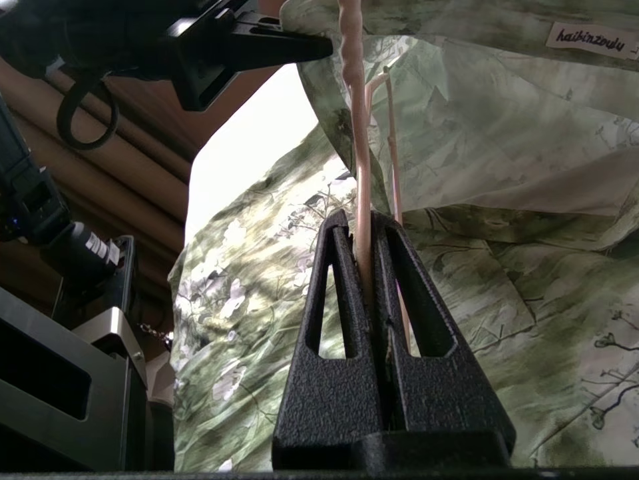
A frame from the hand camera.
Is the spot at pixel (174, 237) nearer the camera than the spot at pixel (70, 304), or is it the reverse?
the spot at pixel (70, 304)
Report the depth value at the spot at pixel (269, 390).
0.394 m
Camera distance of the spot at pixel (542, 325)?
0.260 m
Is the spot at pixel (75, 195) farther from the camera than the spot at pixel (606, 186)?
yes
